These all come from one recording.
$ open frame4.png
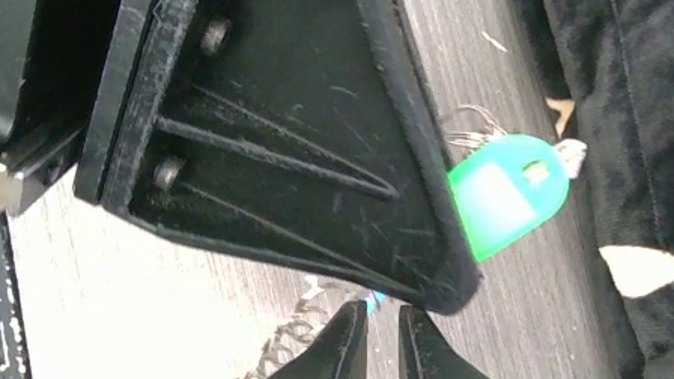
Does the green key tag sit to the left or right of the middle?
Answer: right
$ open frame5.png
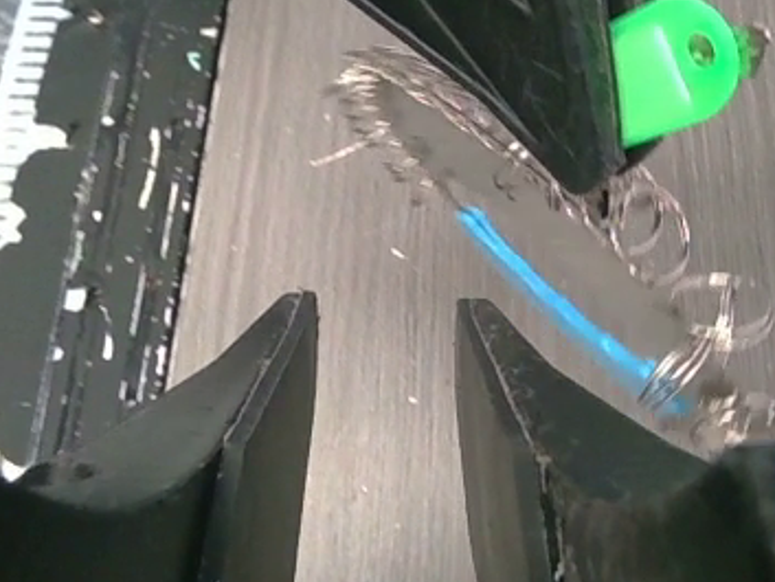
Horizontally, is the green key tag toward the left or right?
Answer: right
